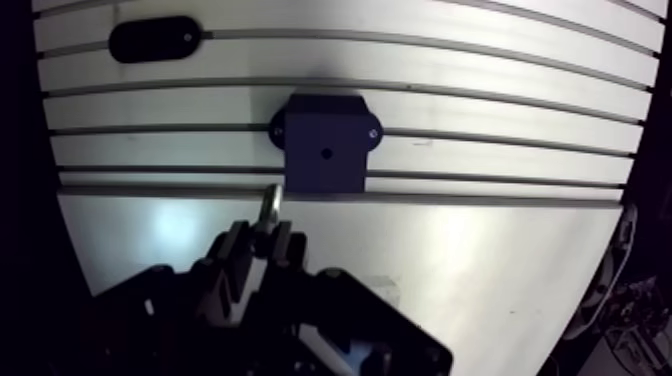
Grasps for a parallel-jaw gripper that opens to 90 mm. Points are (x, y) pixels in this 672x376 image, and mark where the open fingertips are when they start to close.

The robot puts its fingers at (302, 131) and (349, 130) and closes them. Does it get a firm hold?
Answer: No

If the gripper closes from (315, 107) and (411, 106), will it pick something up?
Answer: No

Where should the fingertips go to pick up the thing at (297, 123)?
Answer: [[278, 139], [372, 143]]

